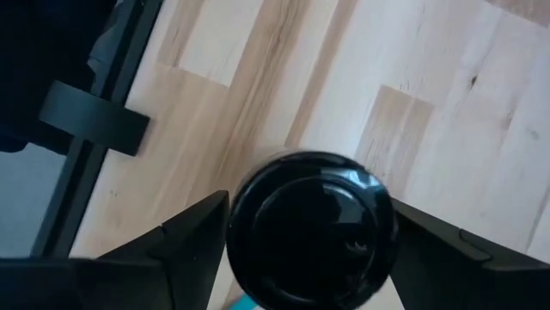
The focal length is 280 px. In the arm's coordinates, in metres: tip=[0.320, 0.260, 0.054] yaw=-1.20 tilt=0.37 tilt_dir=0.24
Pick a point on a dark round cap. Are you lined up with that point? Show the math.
Dark round cap: pixel (309, 228)
Where the gripper would land: (302, 203)
Offset right in the image ≈ -0.004 m
Offset up in the image ≈ 0.001 m
Image right, in the arm's axes = (cos(yaw), sin(yaw)) = (cos(-1.20), sin(-1.20)) = (0.362, -0.932)
Image up, in the arm's axes = (-sin(yaw), cos(yaw)) = (0.932, 0.362)
Move = offset right × image right + offset up × image up = -0.004 × (0.362, -0.932) + 0.001 × (0.932, 0.362) = (-0.001, 0.004) m
Goal = tip + move = (0.320, 0.260) + (-0.001, 0.004) = (0.319, 0.264) m
Length of the move = √((-0.001)² + 0.004²) = 0.004 m
Lined up (within 0.02 m)? 0.004 < 0.02, so yes
